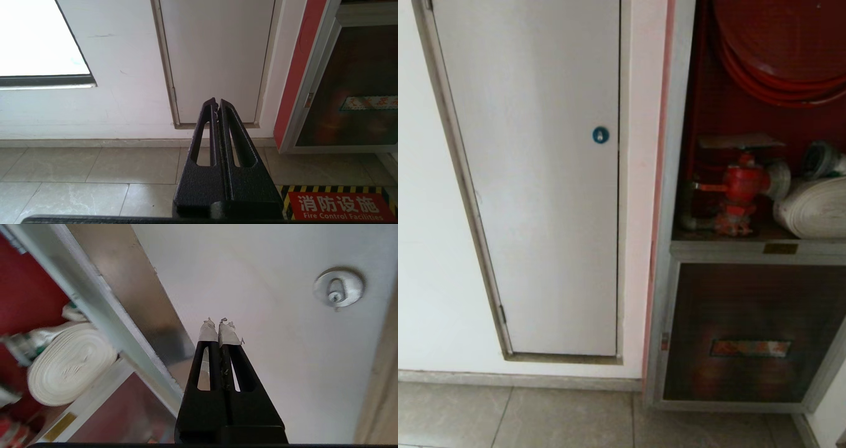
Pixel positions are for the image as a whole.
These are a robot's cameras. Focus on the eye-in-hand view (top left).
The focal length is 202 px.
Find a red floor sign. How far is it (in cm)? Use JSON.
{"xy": [339, 206], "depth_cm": 110.4}
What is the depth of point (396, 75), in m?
0.840
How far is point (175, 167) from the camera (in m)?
1.361
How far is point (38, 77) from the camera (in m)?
1.240
